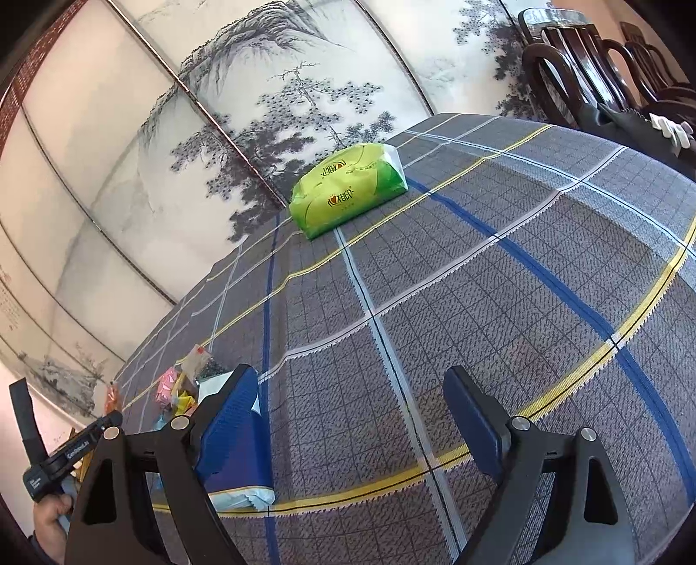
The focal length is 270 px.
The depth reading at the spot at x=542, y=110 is 59.6 cm.
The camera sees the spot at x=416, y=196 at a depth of 26.0 cm.
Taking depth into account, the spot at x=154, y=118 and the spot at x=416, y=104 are 69.9 cm apart.
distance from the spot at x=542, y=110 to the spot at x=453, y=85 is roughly 39.7 cm
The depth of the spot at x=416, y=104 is 58.5 cm.
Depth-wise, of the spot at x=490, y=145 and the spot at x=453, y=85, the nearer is the spot at x=490, y=145.
